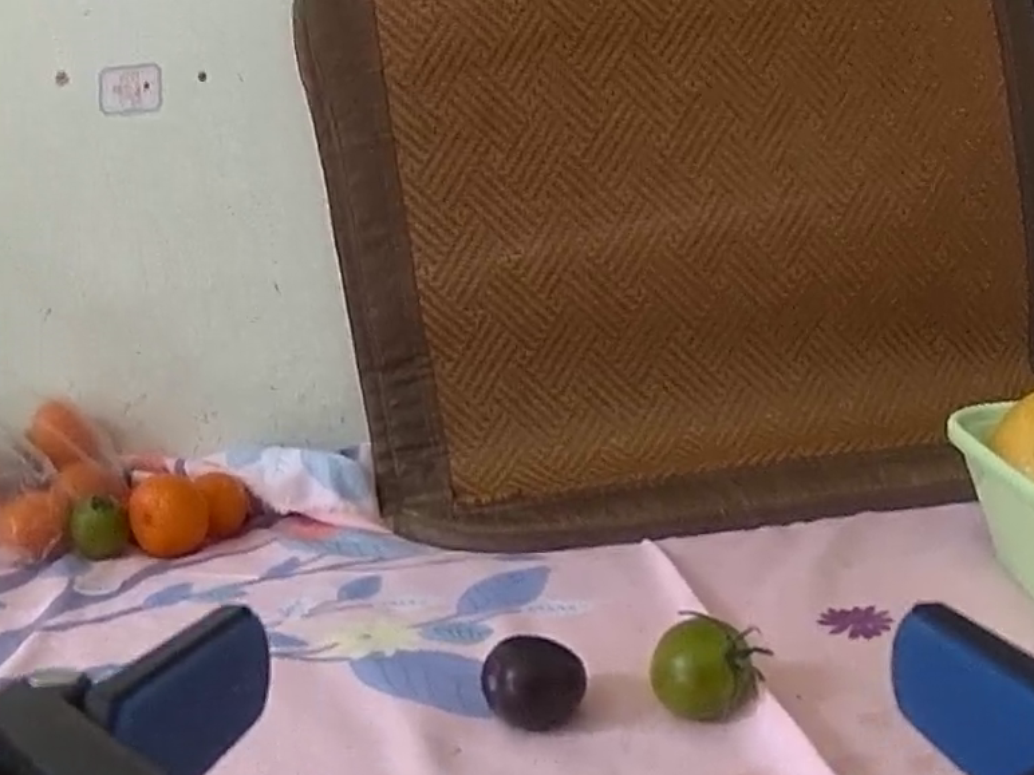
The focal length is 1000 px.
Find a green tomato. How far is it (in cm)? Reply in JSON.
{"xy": [702, 667], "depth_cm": 25.4}
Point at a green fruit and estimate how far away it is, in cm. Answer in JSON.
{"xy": [99, 529], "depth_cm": 39.9}
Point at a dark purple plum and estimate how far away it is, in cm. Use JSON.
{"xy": [531, 680], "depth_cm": 25.6}
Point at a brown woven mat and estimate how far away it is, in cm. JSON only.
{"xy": [677, 186], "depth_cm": 47.8}
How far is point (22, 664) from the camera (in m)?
0.289
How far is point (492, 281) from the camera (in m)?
0.477
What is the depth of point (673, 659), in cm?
25.8
